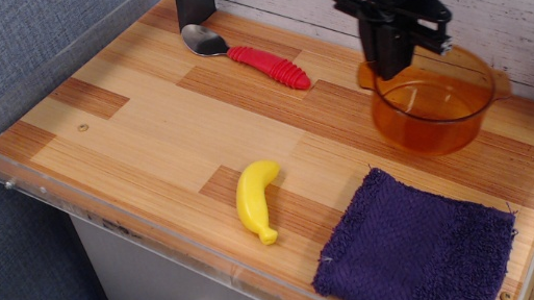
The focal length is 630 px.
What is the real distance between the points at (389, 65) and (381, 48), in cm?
2.1
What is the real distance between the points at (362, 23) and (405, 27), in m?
0.033
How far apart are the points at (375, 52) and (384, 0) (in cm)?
5.1
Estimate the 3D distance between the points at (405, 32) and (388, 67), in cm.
3.2
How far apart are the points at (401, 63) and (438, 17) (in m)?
0.065
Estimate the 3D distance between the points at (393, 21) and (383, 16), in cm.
1.5
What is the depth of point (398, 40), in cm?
43.1
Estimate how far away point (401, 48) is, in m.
0.438
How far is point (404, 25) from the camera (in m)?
0.427
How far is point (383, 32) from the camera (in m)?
0.436
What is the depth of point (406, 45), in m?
0.440
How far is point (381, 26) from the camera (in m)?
0.450
